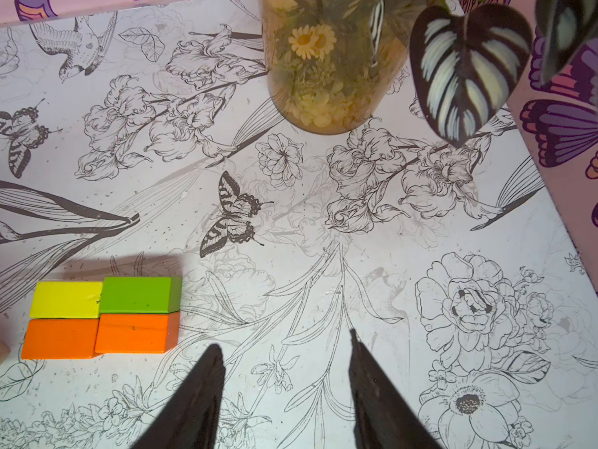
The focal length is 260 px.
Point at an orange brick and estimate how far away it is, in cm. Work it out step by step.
Position in the image: (63, 338)
Opposite edges: (25, 339), (95, 339)
Size in the image = 95 - 25 = 70 px
Physical size ≈ 6.0 cm
Distance = focal length * physical size / size in the image = 260 * 6.0 / 70 = 22.3 cm
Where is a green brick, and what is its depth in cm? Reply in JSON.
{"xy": [128, 294], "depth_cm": 23.8}
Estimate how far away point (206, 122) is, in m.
0.318
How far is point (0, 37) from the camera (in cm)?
34.4
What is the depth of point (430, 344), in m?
0.262
